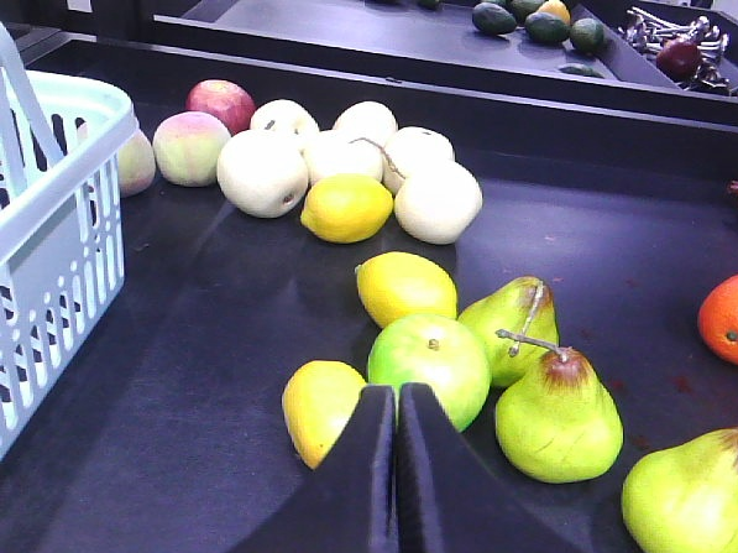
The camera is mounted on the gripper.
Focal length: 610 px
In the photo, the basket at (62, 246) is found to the left of the gripper.
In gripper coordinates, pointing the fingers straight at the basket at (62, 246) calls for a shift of 19.4 cm left and 4.4 cm down.
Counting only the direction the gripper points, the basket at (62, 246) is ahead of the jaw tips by 25.0 cm.
